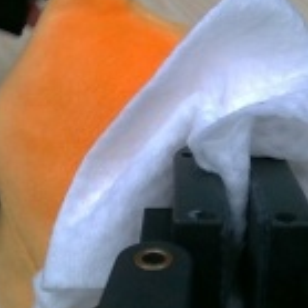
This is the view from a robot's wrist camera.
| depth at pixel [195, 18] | 345 mm |
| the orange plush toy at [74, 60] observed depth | 120 mm |
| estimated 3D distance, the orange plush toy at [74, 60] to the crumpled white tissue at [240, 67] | 42 mm |
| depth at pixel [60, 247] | 95 mm |
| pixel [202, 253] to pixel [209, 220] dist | 5 mm |
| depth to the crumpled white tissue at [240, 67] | 103 mm |
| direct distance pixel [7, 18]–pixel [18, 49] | 140 mm |
